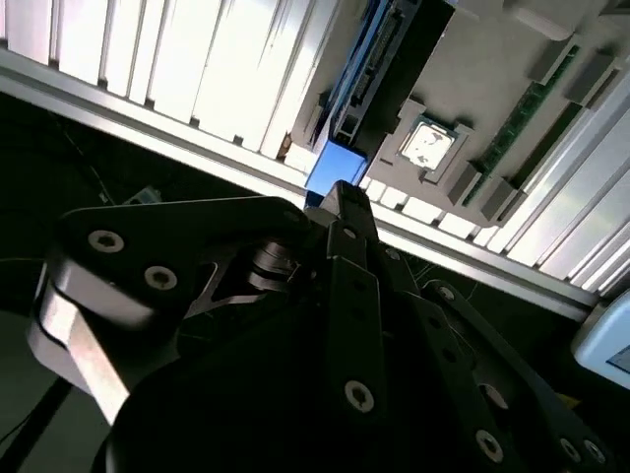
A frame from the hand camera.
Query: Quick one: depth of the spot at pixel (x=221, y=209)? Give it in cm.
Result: About 10.2 centimeters
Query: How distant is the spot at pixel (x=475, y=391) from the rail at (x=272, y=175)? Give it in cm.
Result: About 30.4 centimeters
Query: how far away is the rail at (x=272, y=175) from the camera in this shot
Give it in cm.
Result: About 36.1 centimeters
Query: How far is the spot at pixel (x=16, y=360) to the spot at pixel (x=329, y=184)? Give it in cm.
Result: About 173.6 centimeters
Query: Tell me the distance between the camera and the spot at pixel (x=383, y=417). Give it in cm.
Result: About 6.3 centimeters
